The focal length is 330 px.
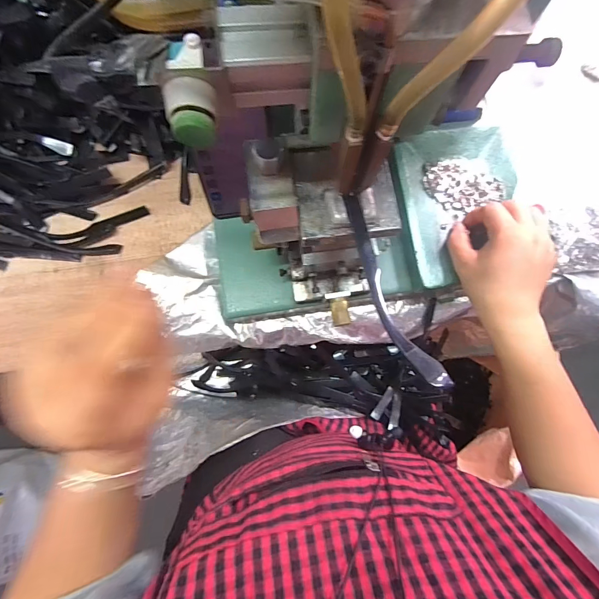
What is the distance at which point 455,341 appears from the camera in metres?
0.814

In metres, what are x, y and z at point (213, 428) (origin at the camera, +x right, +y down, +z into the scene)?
(-0.119, 0.181, 0.482)

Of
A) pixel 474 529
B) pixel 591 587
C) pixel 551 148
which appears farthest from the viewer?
pixel 551 148

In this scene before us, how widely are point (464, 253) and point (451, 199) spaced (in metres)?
0.095

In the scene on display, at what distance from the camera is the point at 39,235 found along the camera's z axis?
17.98 inches

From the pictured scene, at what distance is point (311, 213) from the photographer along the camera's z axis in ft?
0.816

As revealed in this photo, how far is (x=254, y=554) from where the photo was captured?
0.228 m

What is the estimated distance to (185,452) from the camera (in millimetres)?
451

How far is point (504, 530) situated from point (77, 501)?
1.071ft

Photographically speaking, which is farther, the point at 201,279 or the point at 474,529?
the point at 201,279

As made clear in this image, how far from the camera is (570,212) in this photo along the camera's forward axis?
1.561 feet

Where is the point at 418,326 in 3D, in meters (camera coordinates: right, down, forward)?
(0.171, 0.038, 0.462)

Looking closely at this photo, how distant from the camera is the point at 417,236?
376 millimetres

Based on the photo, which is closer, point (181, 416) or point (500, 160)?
point (500, 160)

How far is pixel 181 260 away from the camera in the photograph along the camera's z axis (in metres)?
0.444

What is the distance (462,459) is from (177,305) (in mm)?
618

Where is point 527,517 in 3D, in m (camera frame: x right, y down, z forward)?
(0.172, 0.164, 0.239)

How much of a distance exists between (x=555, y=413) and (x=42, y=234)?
0.635 m

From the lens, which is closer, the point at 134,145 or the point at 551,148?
the point at 134,145

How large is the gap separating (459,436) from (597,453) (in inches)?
29.50

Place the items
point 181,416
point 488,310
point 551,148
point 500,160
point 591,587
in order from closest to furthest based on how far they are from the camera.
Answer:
1. point 591,587
2. point 488,310
3. point 500,160
4. point 181,416
5. point 551,148

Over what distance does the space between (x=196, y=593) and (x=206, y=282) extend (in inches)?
11.87

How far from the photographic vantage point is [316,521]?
0.238 m
